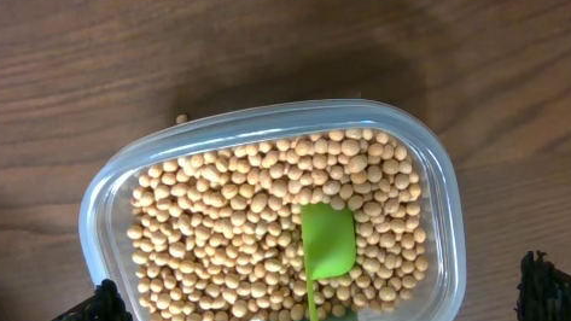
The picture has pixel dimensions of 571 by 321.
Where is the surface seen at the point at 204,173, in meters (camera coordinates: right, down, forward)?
(-0.036, 0.006, 0.178)

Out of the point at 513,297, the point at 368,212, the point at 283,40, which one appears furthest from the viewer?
the point at 513,297

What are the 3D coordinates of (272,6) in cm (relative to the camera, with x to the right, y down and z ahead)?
(-0.7, -8.3, 21.3)

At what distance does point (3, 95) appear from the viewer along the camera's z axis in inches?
9.36

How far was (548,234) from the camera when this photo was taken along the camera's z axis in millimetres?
226

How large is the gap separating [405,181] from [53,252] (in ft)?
0.74

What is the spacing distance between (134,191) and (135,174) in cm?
1.0

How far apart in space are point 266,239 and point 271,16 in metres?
0.12

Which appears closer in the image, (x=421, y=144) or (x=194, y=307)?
(x=421, y=144)

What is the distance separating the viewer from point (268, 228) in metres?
0.19

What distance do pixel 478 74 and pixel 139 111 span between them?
0.632 ft

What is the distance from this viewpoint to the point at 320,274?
18.0 centimetres

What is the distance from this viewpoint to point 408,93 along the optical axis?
0.21m

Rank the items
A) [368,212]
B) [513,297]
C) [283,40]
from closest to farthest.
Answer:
[368,212], [283,40], [513,297]

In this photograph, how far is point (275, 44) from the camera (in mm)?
217

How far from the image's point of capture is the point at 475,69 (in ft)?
0.69

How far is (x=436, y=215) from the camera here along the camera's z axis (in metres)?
0.16

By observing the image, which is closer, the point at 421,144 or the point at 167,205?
the point at 421,144

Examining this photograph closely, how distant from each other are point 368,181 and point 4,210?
0.23m

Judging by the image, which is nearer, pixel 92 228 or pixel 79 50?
pixel 92 228

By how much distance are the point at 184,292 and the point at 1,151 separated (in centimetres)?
15.0

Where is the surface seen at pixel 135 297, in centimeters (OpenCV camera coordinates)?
(-7.1, 6.5, 18.9)

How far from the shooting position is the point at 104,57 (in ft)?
0.74
